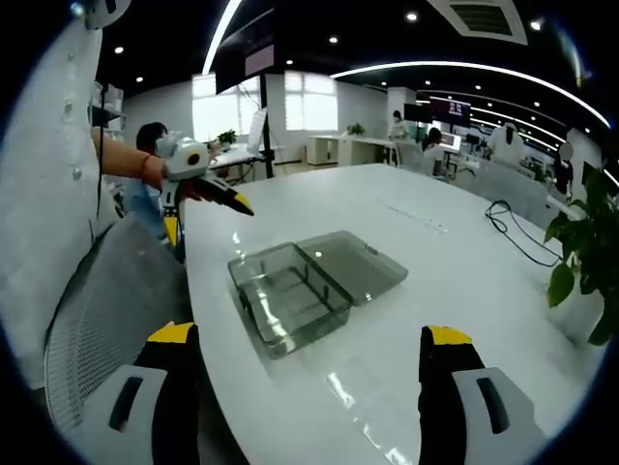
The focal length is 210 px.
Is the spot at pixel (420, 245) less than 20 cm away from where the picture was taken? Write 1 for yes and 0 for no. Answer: 0
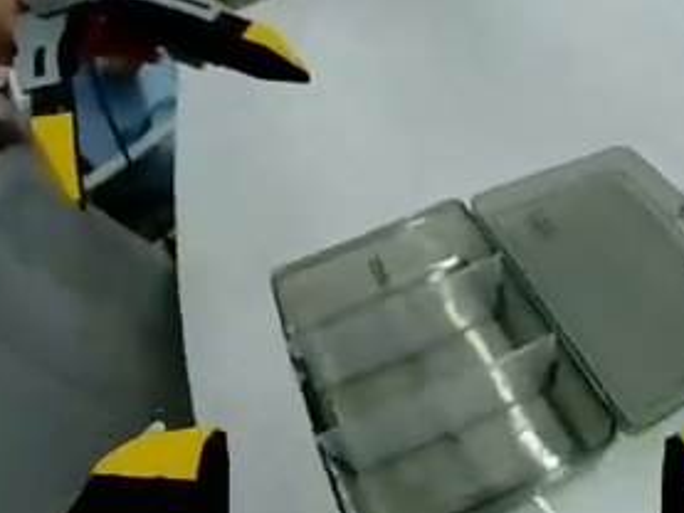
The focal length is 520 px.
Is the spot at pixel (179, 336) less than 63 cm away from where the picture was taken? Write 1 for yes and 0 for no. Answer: 1
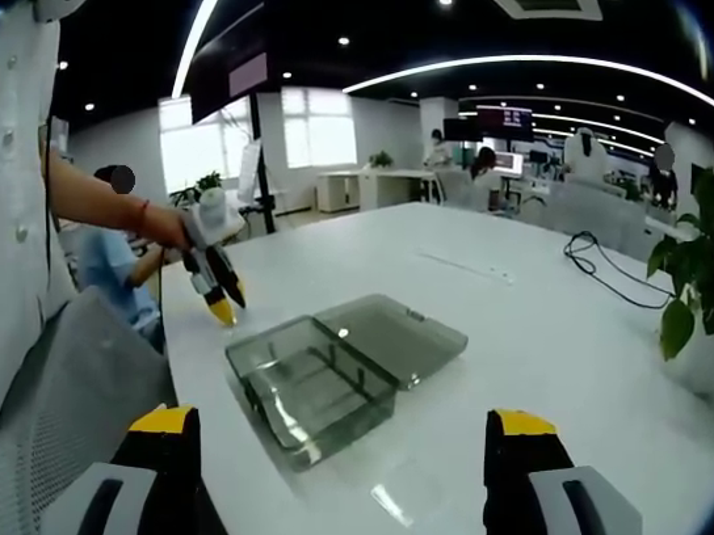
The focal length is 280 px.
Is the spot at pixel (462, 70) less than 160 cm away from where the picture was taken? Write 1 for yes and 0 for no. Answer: 0
